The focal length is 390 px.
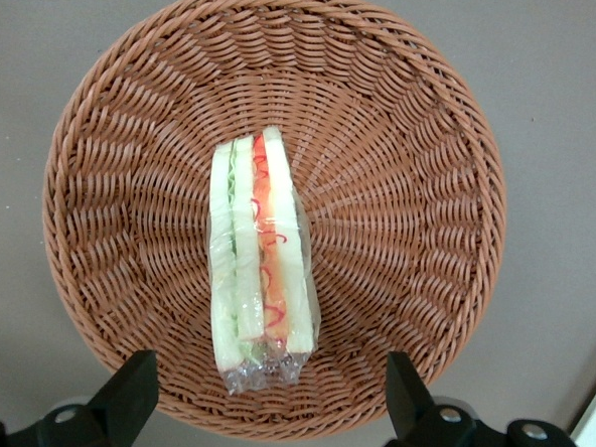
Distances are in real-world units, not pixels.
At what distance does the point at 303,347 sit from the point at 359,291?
11.7 cm

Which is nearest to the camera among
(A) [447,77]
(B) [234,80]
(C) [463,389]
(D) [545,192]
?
(A) [447,77]

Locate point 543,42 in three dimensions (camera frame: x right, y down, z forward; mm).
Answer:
(176, -130, 279)

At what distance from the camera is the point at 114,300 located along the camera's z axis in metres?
0.275

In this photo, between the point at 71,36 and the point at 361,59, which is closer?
the point at 361,59

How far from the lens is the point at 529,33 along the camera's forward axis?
0.278 m

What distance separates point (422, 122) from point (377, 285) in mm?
120

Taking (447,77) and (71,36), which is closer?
(447,77)

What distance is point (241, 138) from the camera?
0.274 m

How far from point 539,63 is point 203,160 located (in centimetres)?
25.1

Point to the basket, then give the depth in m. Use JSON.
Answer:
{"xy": [462, 187], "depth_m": 0.250}

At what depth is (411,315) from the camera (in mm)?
279

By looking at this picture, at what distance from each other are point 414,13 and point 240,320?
9.59 inches

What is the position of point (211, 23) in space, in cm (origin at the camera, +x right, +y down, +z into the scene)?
(-5.1, -11.9, 23.5)

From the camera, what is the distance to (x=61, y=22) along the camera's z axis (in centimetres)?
28.5

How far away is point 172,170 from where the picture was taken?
0.281m

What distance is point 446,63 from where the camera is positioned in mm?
227

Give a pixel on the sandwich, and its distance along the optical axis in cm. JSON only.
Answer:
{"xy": [259, 259], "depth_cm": 20.0}

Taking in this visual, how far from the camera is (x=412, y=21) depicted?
0.280 m
